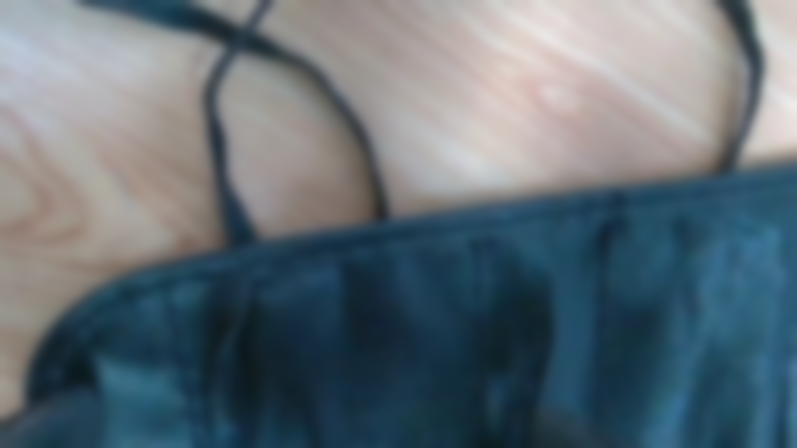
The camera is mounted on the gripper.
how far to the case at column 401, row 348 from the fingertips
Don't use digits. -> one inch
